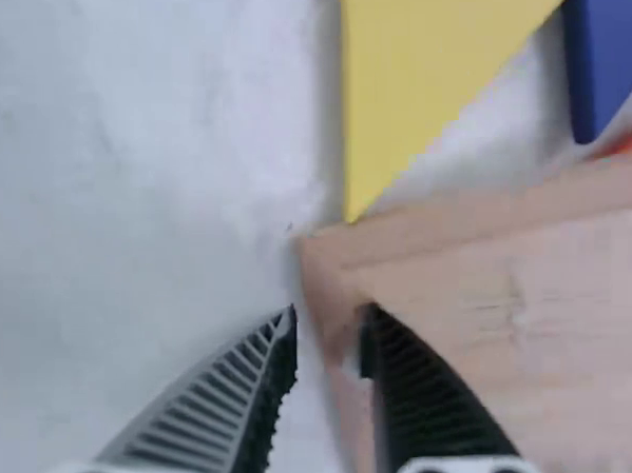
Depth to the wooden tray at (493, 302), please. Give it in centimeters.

13.9 centimetres

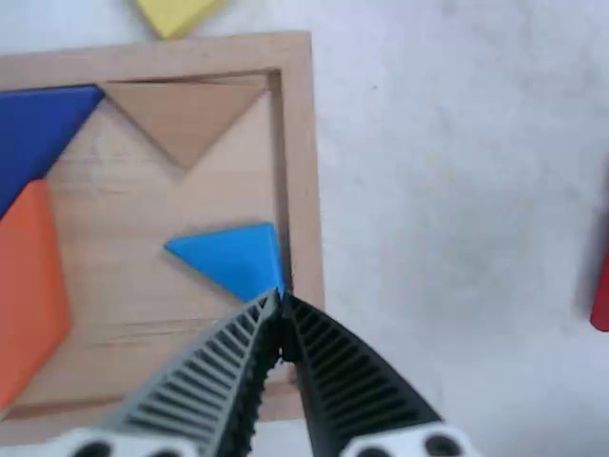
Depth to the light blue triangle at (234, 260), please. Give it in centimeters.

13.4 centimetres

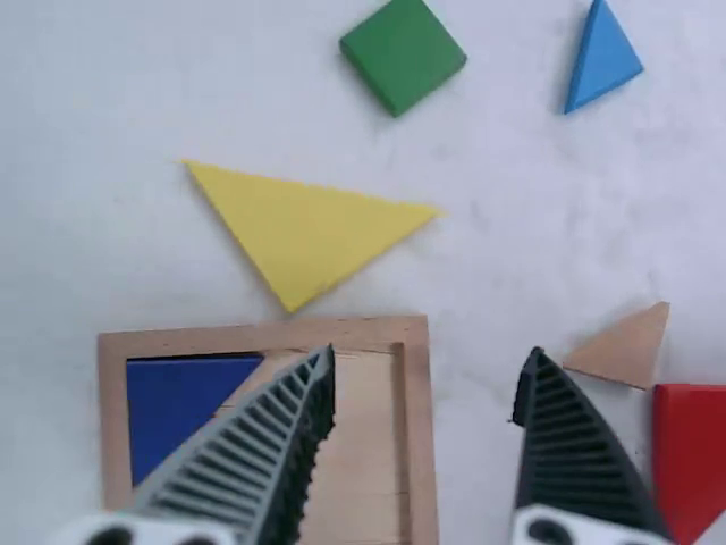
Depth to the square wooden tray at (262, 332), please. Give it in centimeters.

18.2 centimetres

